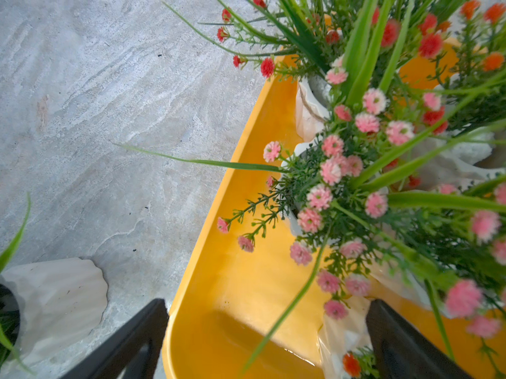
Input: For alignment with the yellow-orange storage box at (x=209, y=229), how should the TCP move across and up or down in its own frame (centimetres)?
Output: 5.7 centimetres left; 3.0 centimetres down.
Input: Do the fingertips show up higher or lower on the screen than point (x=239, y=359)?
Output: Higher.
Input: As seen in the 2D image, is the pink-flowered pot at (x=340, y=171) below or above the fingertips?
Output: Above.
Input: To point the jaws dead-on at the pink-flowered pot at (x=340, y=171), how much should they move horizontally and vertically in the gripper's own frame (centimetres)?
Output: 3.2 centimetres right; 5.0 centimetres up.
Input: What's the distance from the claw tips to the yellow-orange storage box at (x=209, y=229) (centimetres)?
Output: 11.6 centimetres.
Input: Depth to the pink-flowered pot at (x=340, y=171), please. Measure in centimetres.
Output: 10.0 centimetres.
